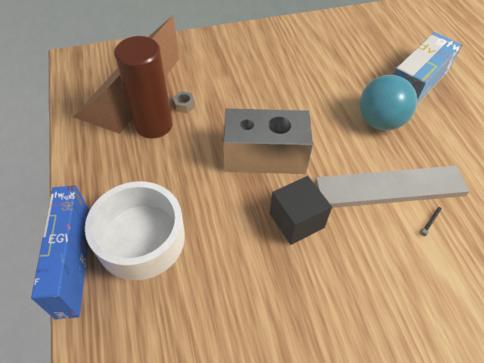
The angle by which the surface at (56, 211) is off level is 0°.
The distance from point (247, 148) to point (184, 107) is 8.1 centimeters.
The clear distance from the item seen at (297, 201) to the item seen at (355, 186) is 0.7 centimeters.
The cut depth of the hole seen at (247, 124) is 0.8 centimeters.
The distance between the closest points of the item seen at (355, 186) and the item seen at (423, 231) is 0.8 centimeters.
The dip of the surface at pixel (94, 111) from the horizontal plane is 90°.
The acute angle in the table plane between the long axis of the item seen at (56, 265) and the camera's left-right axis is 84°.
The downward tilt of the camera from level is 55°.
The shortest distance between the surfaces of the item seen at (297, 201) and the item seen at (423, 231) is 6.4 centimeters.
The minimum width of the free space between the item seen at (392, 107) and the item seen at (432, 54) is 1.1 centimeters.
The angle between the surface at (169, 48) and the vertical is 0°.
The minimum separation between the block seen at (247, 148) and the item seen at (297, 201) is 2.1 centimeters.
